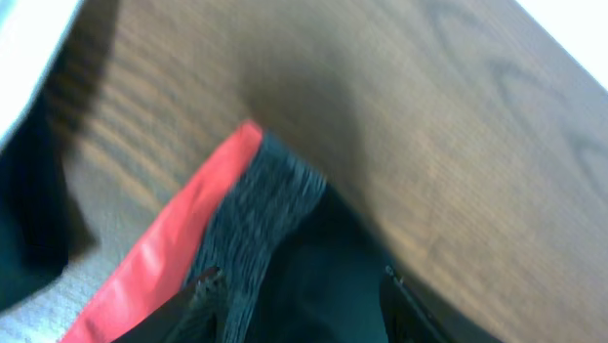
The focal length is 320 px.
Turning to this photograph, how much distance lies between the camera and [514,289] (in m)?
0.24

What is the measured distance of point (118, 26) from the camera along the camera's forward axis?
170 millimetres

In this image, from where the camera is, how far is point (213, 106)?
0.598 ft

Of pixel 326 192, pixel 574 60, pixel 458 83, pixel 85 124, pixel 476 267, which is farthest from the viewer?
pixel 574 60

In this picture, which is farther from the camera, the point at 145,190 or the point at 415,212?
the point at 415,212

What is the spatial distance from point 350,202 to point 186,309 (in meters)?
0.15

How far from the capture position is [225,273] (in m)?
0.17

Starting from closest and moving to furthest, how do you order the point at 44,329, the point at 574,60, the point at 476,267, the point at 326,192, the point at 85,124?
1. the point at 44,329
2. the point at 85,124
3. the point at 326,192
4. the point at 476,267
5. the point at 574,60

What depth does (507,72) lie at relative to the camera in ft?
0.94

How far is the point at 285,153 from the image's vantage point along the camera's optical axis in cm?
19.0

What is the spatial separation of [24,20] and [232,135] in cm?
9.7

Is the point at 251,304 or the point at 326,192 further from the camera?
the point at 326,192

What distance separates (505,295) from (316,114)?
0.636 feet

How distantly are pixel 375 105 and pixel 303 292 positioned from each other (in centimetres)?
13.5

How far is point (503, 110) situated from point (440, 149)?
0.09 meters

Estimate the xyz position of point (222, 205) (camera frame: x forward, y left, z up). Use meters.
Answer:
(0.170, 0.043, -0.018)

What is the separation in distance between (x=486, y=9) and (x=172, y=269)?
1.114 ft

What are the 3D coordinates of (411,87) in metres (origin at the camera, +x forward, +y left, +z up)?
(0.241, -0.082, 0.064)

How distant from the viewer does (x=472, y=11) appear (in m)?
0.29

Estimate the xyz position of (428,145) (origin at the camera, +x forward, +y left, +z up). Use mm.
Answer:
(236, -93, 20)

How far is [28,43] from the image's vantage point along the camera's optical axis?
0.12m

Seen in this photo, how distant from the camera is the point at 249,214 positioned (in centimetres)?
17.4

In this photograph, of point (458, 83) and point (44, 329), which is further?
point (458, 83)
